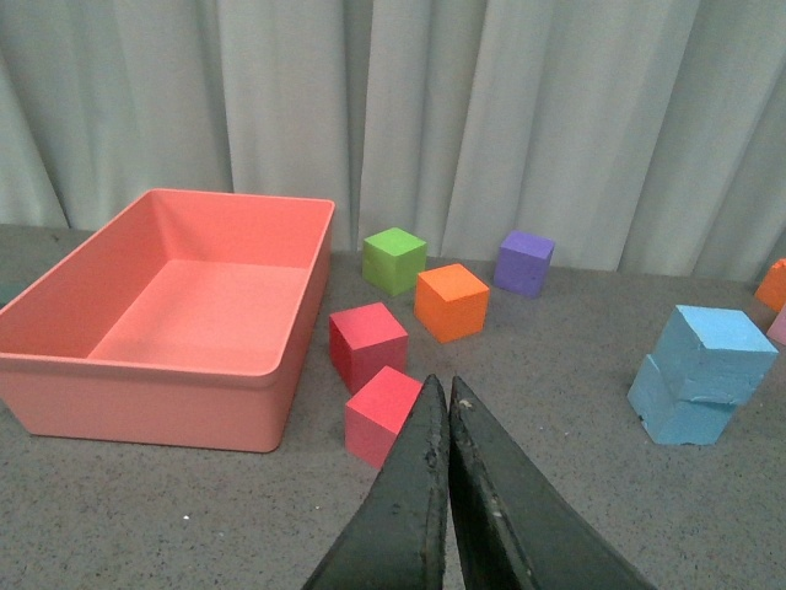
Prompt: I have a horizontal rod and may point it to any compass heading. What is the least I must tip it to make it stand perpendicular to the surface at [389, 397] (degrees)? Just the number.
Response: 89

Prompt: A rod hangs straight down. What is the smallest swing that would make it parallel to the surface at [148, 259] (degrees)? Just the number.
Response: 3

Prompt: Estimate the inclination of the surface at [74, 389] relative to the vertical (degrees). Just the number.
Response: 6

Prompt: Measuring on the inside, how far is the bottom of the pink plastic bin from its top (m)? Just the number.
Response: 0.101

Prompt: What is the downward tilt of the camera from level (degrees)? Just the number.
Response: 33

